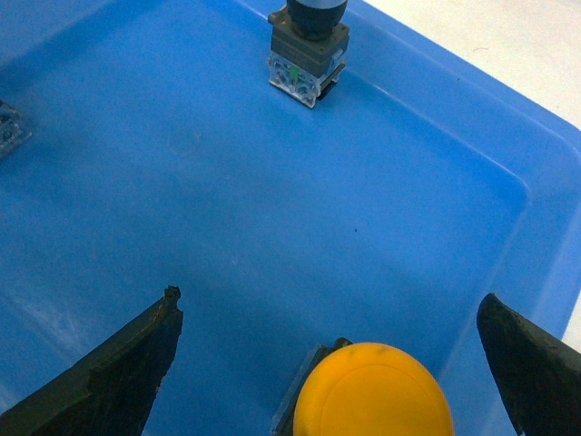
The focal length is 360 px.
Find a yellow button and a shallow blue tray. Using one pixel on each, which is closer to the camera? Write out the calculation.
Yellow button: at (372, 393), depth: about 8.0 cm
Shallow blue tray: at (228, 182), depth: about 18.7 cm
Comparison: 8.0 < 18.7
Closer to the camera: yellow button
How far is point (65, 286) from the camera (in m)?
0.159
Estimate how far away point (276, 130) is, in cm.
20.4
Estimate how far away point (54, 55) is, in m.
0.208
